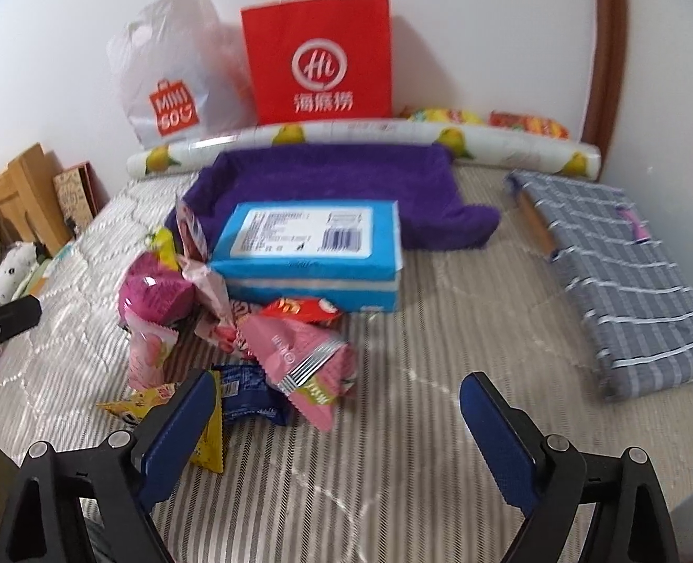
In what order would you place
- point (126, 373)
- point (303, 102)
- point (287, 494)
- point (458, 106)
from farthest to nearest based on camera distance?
point (458, 106) > point (303, 102) > point (126, 373) > point (287, 494)

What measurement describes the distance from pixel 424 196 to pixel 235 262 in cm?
25.6

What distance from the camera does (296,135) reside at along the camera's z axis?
0.456 metres

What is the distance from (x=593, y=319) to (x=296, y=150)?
17.76 inches

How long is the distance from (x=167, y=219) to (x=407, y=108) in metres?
0.478

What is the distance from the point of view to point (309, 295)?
26.7 centimetres

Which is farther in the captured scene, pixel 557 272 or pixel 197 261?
pixel 557 272

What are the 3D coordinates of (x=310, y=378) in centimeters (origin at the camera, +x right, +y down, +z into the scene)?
(-2.1, 5.6, 17.9)

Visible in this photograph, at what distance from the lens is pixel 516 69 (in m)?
0.481

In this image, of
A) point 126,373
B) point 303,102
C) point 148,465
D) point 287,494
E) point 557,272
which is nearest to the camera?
point 148,465

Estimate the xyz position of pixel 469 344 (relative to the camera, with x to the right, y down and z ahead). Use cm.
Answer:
(10.2, 5.2, 25.0)

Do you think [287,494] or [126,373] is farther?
[126,373]

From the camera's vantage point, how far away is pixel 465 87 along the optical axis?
52.7cm

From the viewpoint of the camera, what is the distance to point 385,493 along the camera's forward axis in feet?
0.571

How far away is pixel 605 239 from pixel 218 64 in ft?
2.042

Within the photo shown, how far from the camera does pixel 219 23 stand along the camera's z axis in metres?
0.387

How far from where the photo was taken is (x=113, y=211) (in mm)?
449

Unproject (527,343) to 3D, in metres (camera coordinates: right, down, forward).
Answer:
(0.158, 0.053, 0.246)

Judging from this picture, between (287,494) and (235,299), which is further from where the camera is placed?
(235,299)

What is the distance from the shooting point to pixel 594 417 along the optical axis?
0.188 metres

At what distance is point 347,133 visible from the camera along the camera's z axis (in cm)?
45.3

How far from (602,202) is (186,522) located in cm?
59.9

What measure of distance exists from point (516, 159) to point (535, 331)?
1.104 ft
